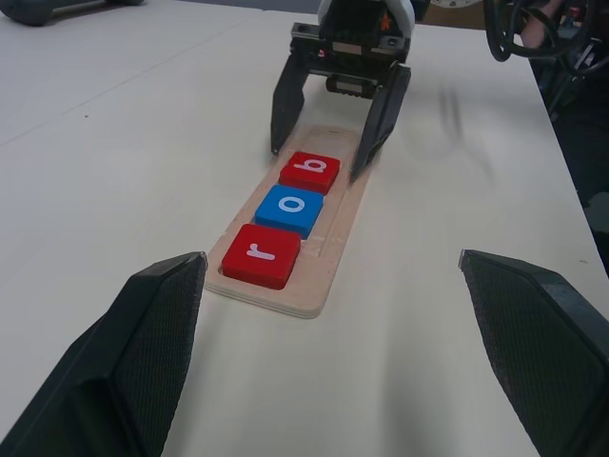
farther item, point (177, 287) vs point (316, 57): Point (316, 57)
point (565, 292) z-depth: 7.1 centimetres
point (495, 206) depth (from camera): 23.1 centimetres
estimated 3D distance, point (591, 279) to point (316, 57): 21.4 centimetres
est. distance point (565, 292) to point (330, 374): 9.6 centimetres
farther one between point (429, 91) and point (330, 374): Point (429, 91)
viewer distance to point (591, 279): 19.0 centimetres
